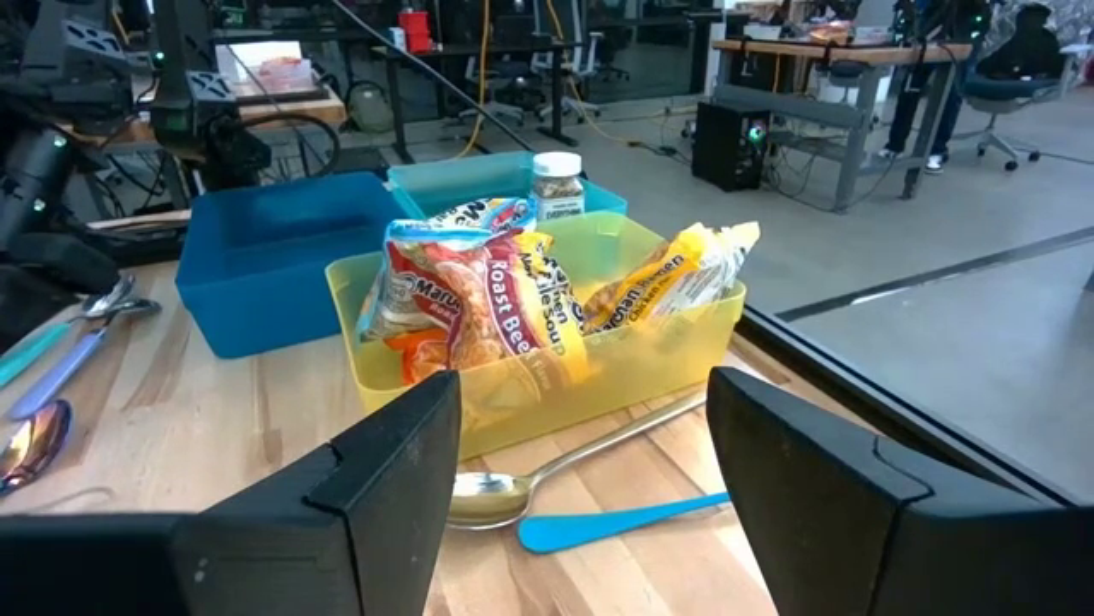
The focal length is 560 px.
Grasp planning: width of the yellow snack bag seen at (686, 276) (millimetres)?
41
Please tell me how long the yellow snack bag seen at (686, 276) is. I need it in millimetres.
106
